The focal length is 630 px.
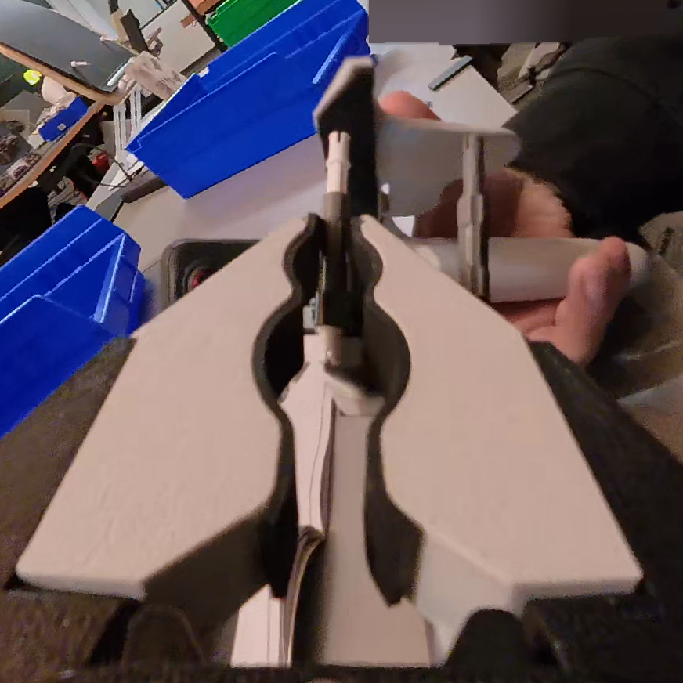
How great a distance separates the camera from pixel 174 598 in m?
0.067

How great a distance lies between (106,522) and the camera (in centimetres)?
7.1

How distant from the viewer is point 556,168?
0.288 m

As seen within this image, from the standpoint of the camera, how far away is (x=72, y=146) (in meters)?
3.551

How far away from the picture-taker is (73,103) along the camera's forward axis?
3.664m

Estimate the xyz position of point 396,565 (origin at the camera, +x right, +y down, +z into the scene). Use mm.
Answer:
(6, 25, 76)

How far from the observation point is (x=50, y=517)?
71mm

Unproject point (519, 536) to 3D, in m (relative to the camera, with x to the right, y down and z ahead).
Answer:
(0.019, 0.021, 0.071)

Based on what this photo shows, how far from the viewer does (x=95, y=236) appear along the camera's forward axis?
0.664 m

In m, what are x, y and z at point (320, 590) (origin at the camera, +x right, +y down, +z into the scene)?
(-0.009, 0.100, 0.268)

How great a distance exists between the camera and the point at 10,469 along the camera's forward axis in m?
0.076

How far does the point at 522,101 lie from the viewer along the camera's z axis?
4.079ft
